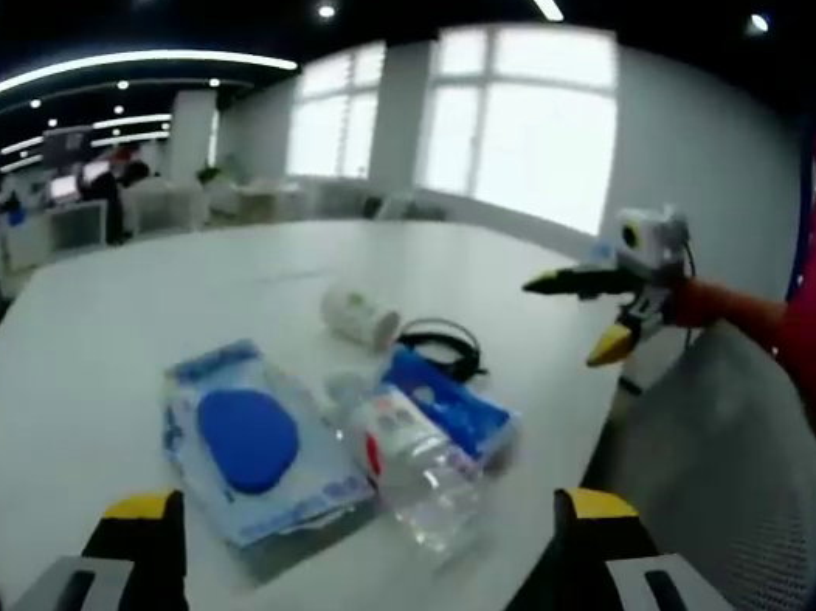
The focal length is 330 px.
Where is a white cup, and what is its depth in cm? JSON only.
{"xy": [351, 315], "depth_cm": 38.5}
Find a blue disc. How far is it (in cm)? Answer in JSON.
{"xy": [248, 433], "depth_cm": 23.9}
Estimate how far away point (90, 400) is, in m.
0.244
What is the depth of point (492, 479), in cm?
23.9
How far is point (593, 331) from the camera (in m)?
0.582
